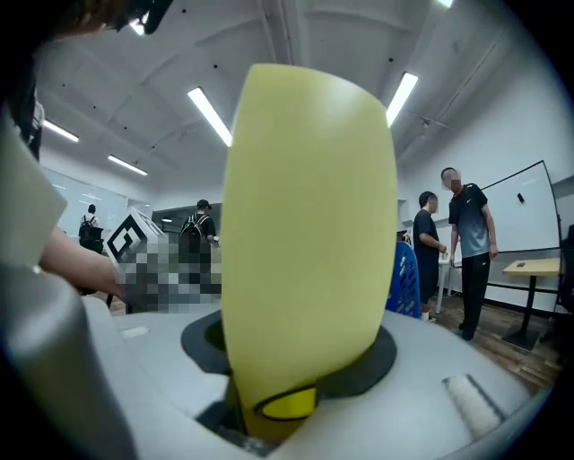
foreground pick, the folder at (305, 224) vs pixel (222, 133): folder at (305, 224)
